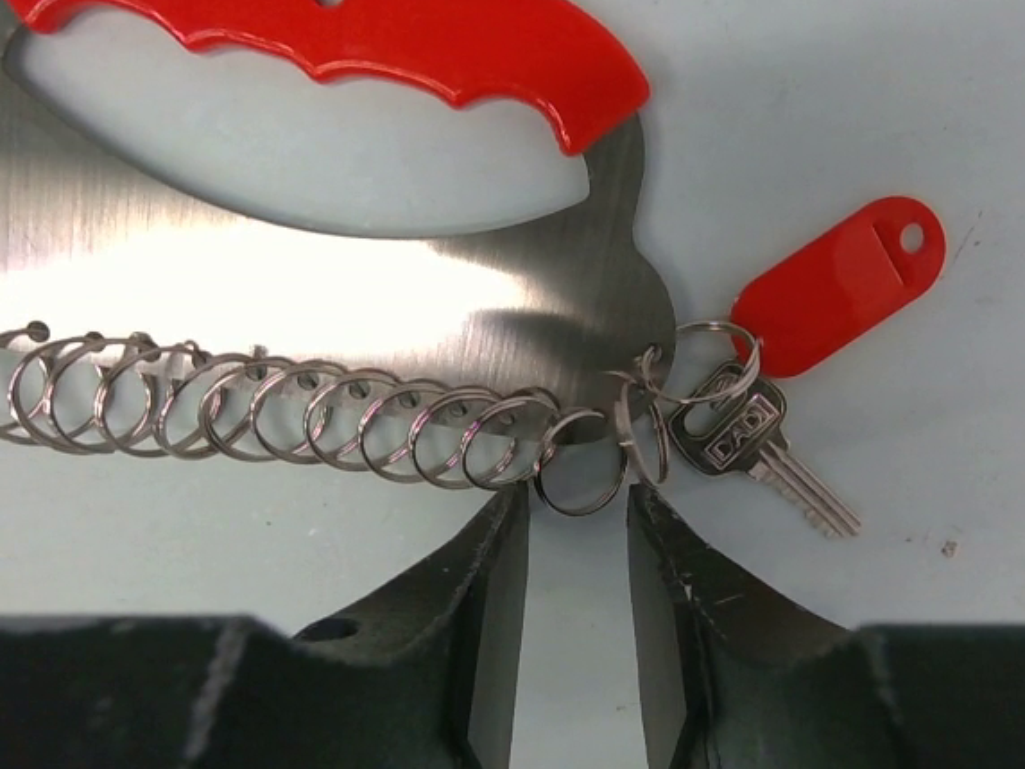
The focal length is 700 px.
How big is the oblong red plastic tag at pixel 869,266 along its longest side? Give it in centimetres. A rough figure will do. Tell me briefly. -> 4 centimetres or so.
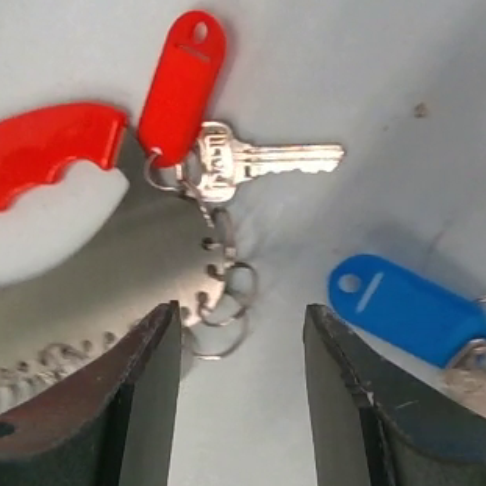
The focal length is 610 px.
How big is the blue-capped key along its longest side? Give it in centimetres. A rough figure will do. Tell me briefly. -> 4 centimetres or so.
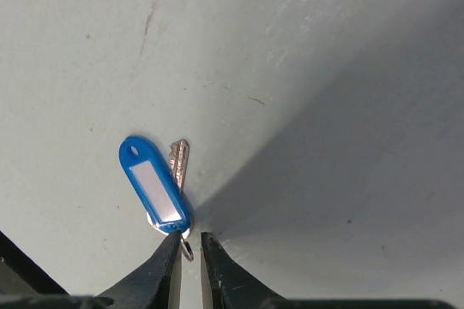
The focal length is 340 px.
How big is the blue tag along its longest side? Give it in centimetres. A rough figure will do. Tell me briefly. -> 5 centimetres or so.
